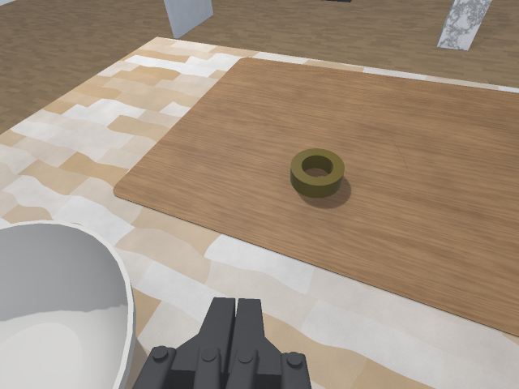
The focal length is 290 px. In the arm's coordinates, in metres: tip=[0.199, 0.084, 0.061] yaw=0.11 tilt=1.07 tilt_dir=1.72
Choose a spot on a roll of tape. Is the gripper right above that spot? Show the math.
Roll of tape: at (316, 162)
Going straight down, the gripper lands at: (256, 362)
Error right in the picture ≈ 0.056 m
Error up in the picture ≈ 0.189 m
Picture right, in the arm's axes = (cos(yaw), sin(yaw)) = (cos(0.11), sin(0.11)) = (0.994, 0.110)
Picture up, in the arm's axes = (-sin(yaw), cos(yaw)) = (-0.110, 0.994)
Move = error right × picture right + error up × picture up = 0.056 × (0.994, 0.110) + 0.189 × (-0.110, 0.994) = (0.035, 0.194) m
Goal = tip + move = (0.199, 0.084) + (0.035, 0.194) = (0.234, 0.278) m
Distance to move = √(0.035² + 0.194²) = 0.197 m
Lined up (within 0.02 m)? 0.197 ≥ 0.02, so no
